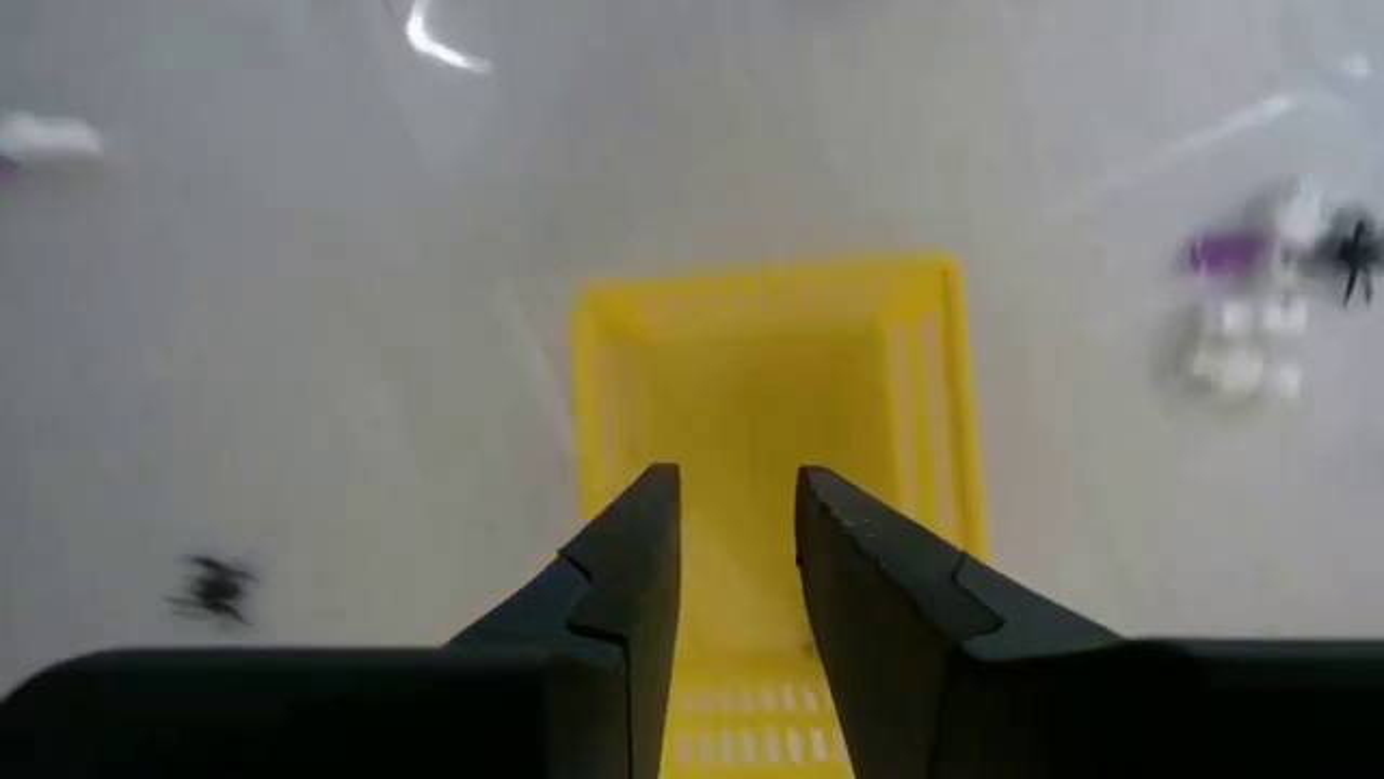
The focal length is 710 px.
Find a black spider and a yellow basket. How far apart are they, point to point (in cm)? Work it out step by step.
Black spider: pixel (219, 583), depth ≈ 26.8 cm
Yellow basket: pixel (757, 375), depth ≈ 25.5 cm
Offset across the image ≈ 22.0 cm
Depth offset = 26.8 − 25.5 = 1.3 cm
Distance = √(offset across the image² + depth offset²) = √(22.0² + 1.3²) = 22.0 cm
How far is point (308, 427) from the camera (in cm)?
26.8
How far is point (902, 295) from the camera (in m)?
0.217
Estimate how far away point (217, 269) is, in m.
0.274
